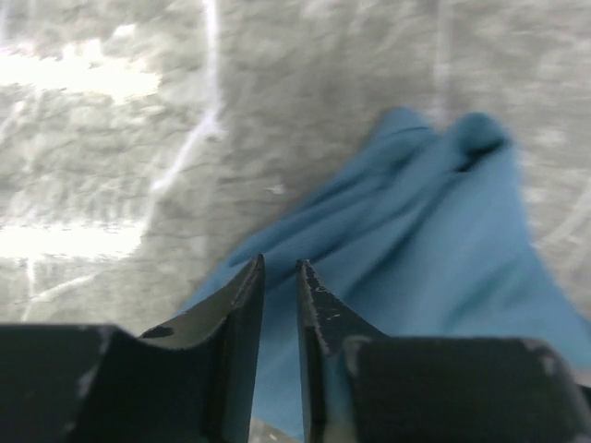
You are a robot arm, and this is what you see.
> Which sits further from the lens, pixel (132, 278) or pixel (232, 306)?
Pixel (132, 278) sits farther back.
> what depth is pixel (349, 321) at
Roughly 8.4 cm.
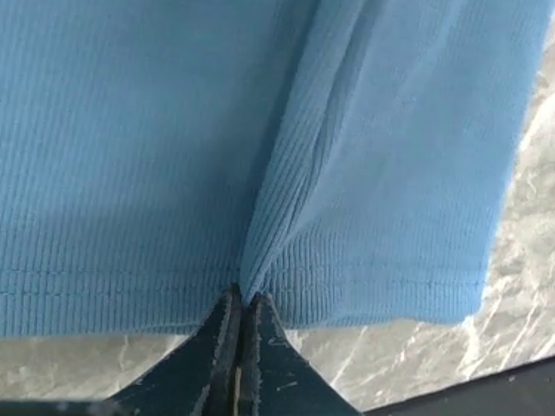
> what depth is pixel (443, 230) at
Roughly 18.0 cm.
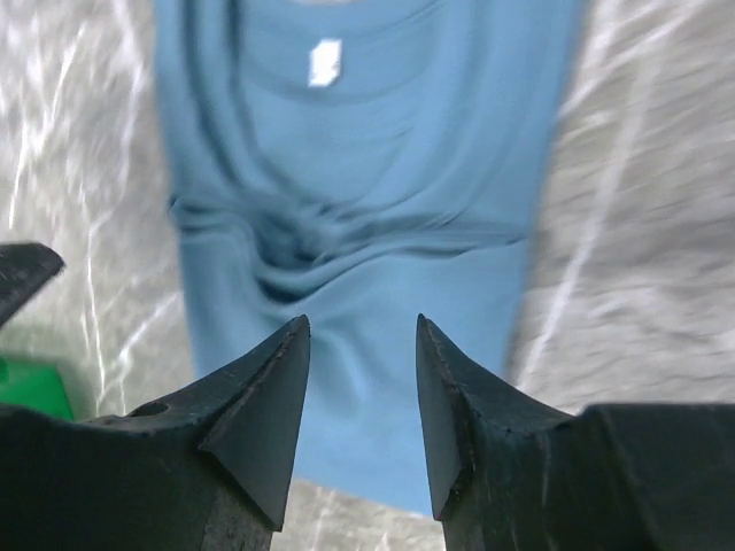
> what depth is pixel (66, 361) at
Roughly 35.8 cm.
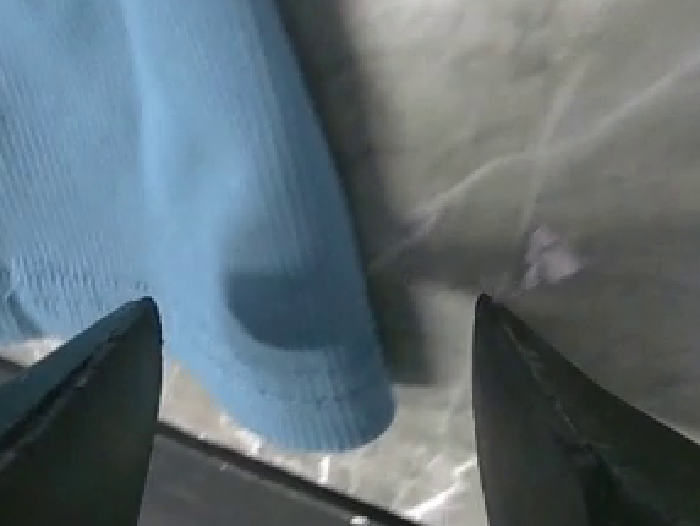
> what depth is pixel (647, 470) at
Roughly 8.4 cm.
